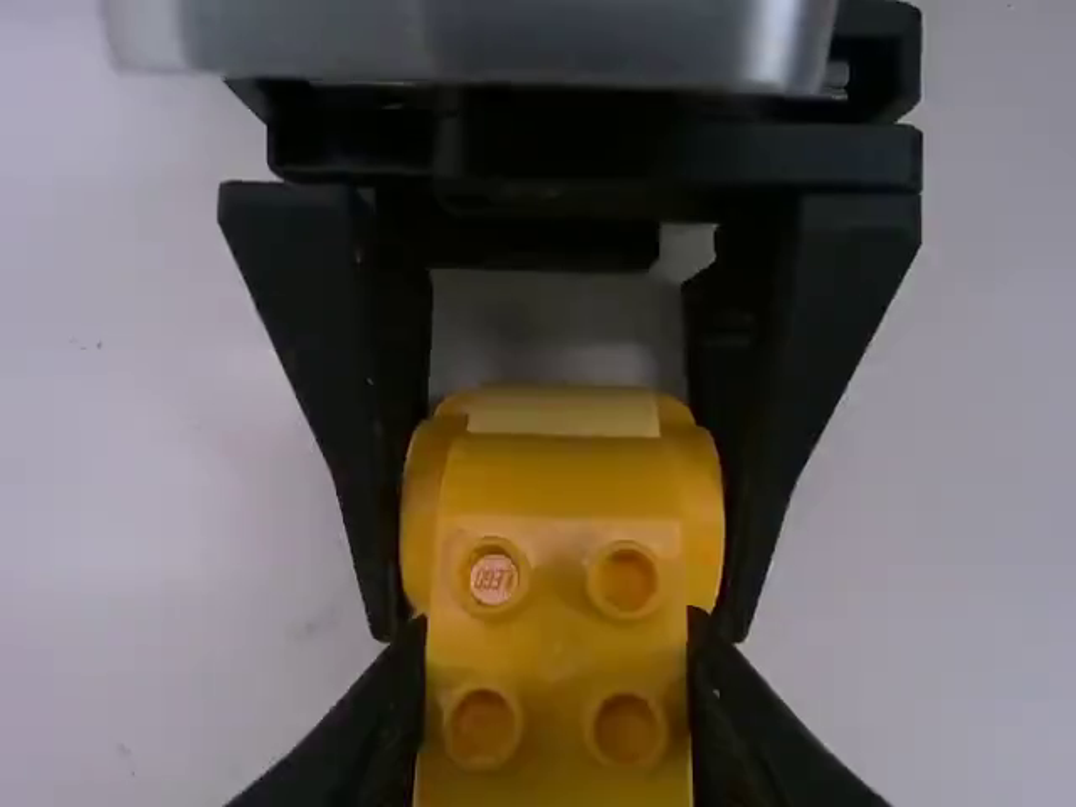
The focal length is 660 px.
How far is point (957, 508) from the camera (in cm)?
14.1
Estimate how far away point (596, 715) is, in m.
0.080
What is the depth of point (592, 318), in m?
0.155
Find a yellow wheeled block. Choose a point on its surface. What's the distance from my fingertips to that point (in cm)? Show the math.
Where the fingertips would meet: at (555, 648), depth ≈ 9.5 cm
Yellow wheeled block: at (562, 537), depth ≈ 8.6 cm
Ahead = object depth − fingertip depth = 8.6 − 9.5 = -0.9 cm
Right of the fingertips ≈ 0.1 cm
Down from the fingertips ≈ -1.8 cm
Total distance = √(ahead² + right² + down²) = √((-0.9)² + 0.1² + (-1.8)²) = 2.0 cm
